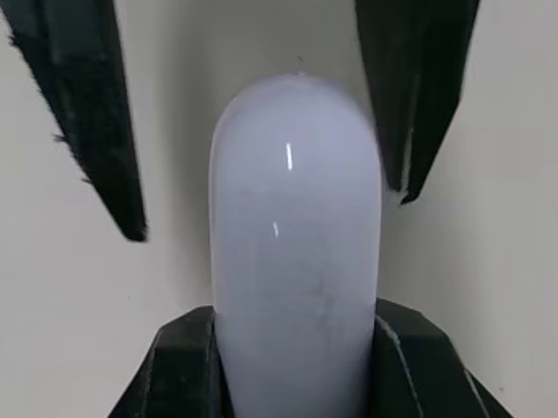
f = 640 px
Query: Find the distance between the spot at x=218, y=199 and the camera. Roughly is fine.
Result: 3 in
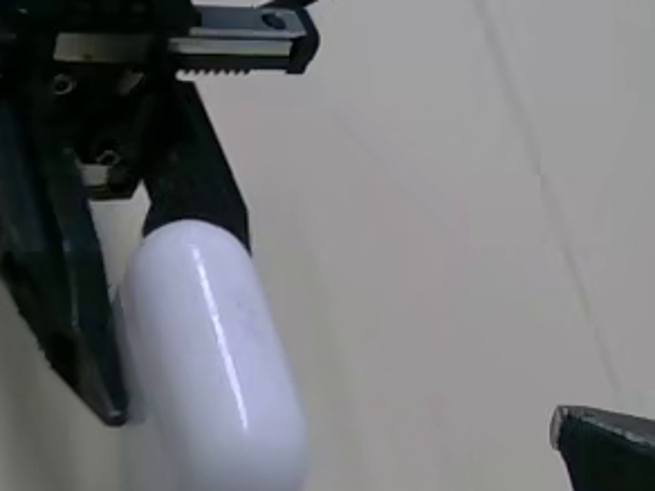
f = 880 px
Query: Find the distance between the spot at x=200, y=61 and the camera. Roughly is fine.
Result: 7 in
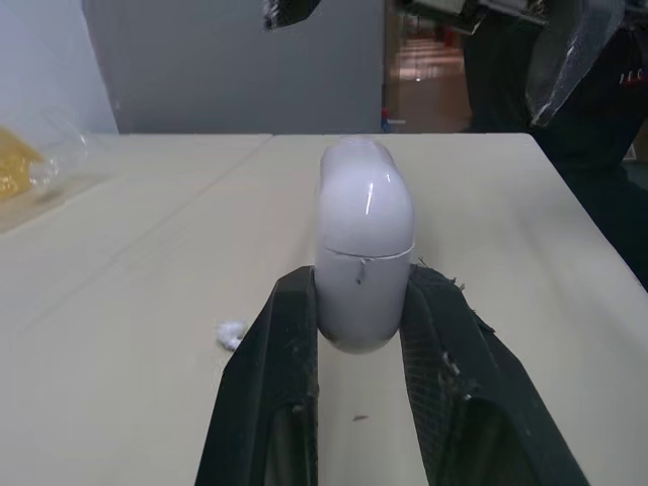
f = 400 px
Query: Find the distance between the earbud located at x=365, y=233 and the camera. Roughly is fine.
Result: 3 in
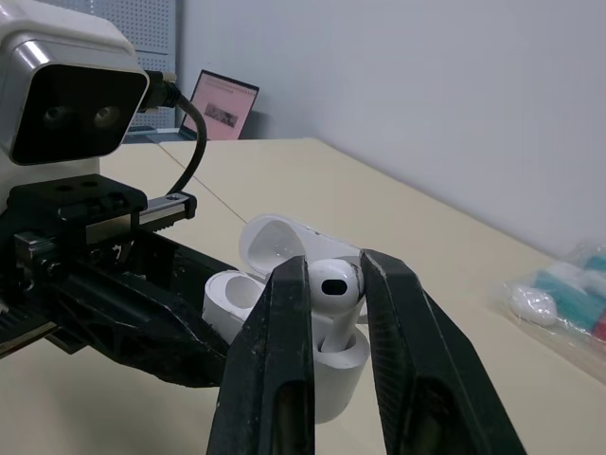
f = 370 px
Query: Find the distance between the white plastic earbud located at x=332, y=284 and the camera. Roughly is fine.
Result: 4 in
